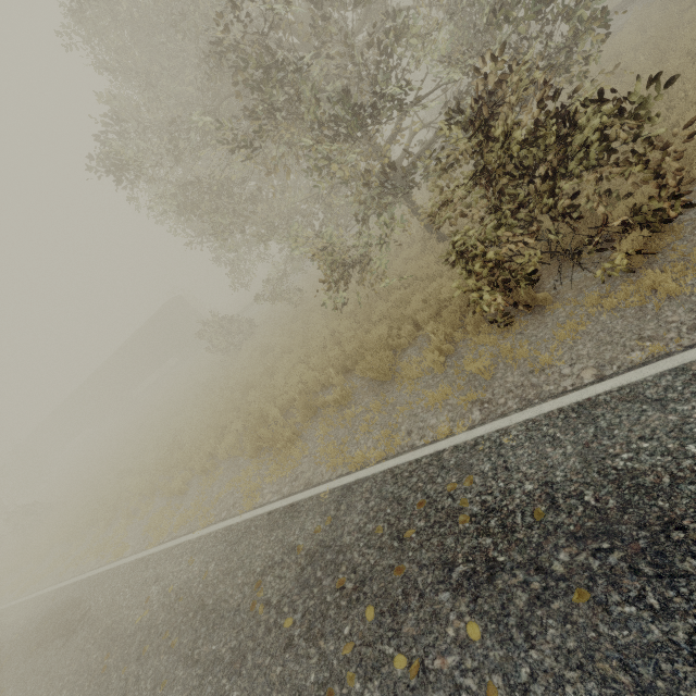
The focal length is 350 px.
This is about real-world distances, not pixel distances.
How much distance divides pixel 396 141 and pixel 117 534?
46.7 ft

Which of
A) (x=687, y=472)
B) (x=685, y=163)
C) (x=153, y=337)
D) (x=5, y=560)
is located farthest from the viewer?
(x=153, y=337)

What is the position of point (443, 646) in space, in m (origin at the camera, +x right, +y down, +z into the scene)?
(0.84, 2.64, 3.08)

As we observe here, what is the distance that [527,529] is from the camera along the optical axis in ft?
11.0

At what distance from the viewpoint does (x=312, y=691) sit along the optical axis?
11.6ft

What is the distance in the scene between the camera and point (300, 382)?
10914 mm

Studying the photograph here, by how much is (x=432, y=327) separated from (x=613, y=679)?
5.74m

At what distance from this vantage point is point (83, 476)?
25.5 metres

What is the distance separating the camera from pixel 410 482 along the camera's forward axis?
480 cm

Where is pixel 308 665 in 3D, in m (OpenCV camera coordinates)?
(-0.43, 3.43, 3.77)

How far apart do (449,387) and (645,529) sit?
331cm

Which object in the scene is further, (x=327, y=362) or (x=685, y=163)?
(x=327, y=362)

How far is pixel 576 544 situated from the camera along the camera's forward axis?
3.01 m

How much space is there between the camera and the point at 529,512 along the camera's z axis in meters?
3.46

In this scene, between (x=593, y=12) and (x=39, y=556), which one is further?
(x=39, y=556)

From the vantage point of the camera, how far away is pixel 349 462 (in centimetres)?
627

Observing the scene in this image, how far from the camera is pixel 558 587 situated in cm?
286

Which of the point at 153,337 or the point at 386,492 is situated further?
the point at 153,337

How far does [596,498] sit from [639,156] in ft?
14.0

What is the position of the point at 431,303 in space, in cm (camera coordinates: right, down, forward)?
(206, -109, 862)

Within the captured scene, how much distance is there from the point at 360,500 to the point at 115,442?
92.2 ft

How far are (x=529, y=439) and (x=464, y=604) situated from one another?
6.16 feet

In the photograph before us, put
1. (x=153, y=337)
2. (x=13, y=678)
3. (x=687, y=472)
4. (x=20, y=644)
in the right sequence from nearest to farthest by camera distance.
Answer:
(x=687, y=472)
(x=13, y=678)
(x=20, y=644)
(x=153, y=337)
